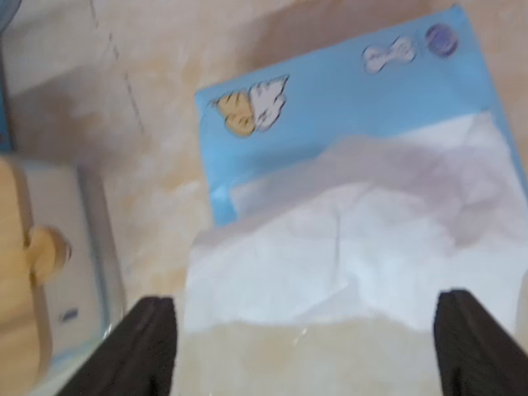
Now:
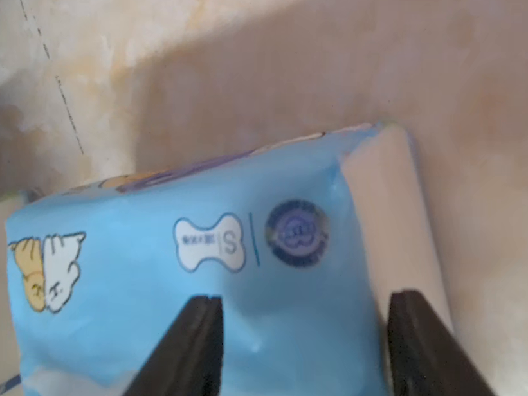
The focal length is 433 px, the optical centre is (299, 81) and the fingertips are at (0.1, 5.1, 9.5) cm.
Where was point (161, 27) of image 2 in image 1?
[237, 42]
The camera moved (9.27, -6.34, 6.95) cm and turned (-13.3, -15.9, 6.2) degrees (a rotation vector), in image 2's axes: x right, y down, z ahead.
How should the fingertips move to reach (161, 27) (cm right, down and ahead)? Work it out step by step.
Match in image 1: (237, 42)
Lens distortion: small
Corrected for the turn = (237, 42) rotated by (13.3, 15.9, -6.2) degrees = (348, -63)
Parallax in x = 348 − 161 = 187 px
Pixels from centre = 348 − 299 = 49 px
Depth = (focal length × move right − pixels from centre × move ahead) / parallax = (433 × 9.27 − 49 × 6.95) / 187 = (4013.91 − 340.55) / 187 = 3673.36 / 187 = 19.6 cm
Right of the camera ≈ -6.2 cm
Down from the camera ≈ -2.3 cm
Offset = (right, down, depth) − fingertips = (-6.2, -2.3, 19.6) − (0.1, 5.1, 9.5) = (-6.3, -7.4, 10.1) cm
Between the fingers? no
